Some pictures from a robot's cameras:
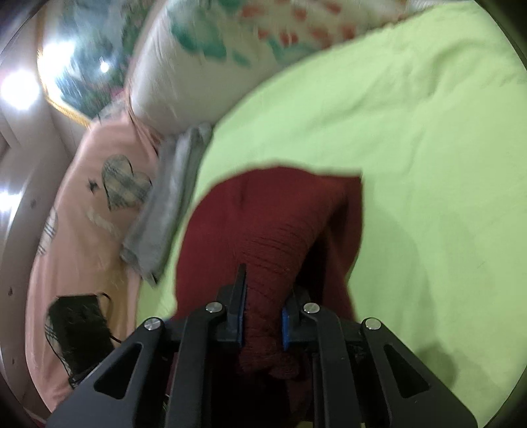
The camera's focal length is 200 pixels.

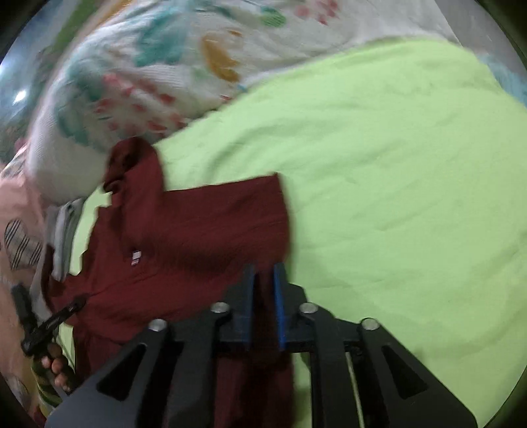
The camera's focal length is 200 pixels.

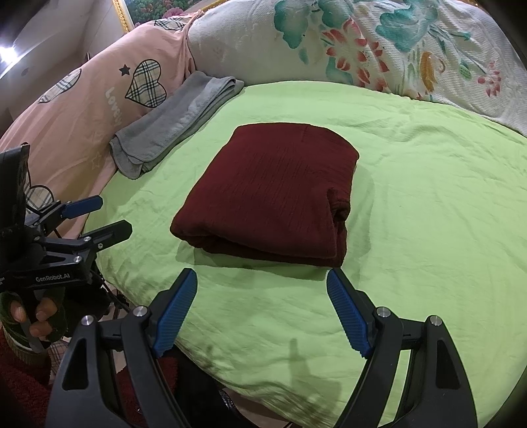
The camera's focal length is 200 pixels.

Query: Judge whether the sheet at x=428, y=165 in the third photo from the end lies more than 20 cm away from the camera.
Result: no
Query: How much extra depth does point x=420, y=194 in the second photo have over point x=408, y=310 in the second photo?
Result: 3.3 cm
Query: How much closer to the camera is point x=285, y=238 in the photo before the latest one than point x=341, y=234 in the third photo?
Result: 6.4 cm
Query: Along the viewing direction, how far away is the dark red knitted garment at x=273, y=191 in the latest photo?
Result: 24.0 cm
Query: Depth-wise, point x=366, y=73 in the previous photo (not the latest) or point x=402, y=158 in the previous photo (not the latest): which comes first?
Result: point x=402, y=158 in the previous photo (not the latest)
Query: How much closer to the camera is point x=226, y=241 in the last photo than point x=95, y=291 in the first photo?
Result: 16.2 cm
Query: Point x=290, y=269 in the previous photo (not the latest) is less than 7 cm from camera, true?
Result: no
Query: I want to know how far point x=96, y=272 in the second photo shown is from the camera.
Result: 26.8 cm
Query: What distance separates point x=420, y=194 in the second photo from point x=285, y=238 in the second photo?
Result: 11.9 cm
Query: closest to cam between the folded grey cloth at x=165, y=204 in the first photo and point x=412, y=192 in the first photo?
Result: point x=412, y=192 in the first photo
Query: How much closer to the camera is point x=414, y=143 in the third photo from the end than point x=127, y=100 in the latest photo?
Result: 34.7 cm
